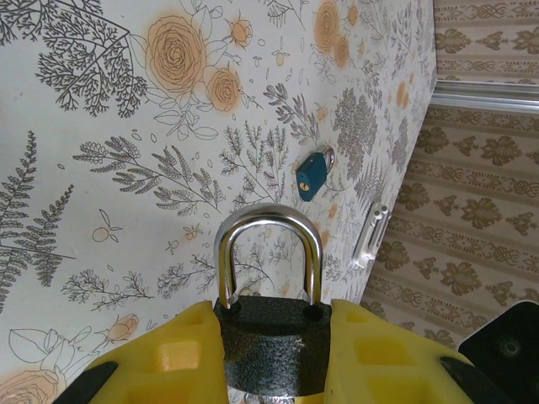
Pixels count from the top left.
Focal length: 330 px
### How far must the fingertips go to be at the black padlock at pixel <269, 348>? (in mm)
The fingertips are 17 mm from the black padlock at pixel <269, 348>.

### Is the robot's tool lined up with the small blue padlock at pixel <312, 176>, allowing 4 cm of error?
No

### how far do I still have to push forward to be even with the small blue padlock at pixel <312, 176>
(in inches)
That'd be 9.1 in.

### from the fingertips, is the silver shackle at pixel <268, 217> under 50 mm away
Yes

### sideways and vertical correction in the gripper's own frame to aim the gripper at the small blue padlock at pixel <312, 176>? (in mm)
Aligning the claw with the small blue padlock at pixel <312, 176> in gripper coordinates takes 36 mm to the right and 45 mm down.

